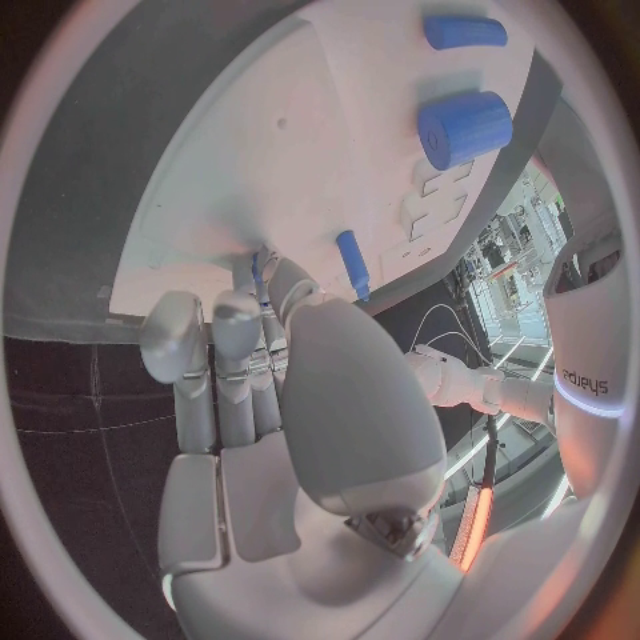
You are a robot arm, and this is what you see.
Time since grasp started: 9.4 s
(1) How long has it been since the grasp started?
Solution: 9.4 s
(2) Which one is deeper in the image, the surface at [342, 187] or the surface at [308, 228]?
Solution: the surface at [308, 228]
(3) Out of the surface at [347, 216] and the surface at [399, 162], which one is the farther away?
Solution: the surface at [347, 216]
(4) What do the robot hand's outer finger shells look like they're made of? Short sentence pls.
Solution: They look like smooth grey plastic or painted metal.
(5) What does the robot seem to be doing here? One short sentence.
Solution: The robot hand seems to be picking up or handling a small blue object at the white table's edge.
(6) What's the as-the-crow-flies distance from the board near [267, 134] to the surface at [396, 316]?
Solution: 31.4 inches
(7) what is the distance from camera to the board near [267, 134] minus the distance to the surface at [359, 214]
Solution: -3.0 inches
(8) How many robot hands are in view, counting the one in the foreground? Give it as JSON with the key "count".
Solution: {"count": 2}
